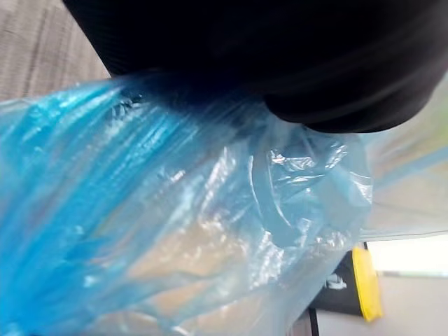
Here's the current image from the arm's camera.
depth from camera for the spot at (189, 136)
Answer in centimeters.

9.2

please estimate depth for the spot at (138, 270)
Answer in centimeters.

9.9

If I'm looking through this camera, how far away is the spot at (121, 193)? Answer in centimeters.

9.4

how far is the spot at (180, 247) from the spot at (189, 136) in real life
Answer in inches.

2.0

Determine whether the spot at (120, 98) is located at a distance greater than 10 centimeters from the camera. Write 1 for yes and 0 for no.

0

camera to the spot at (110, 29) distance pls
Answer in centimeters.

6.9

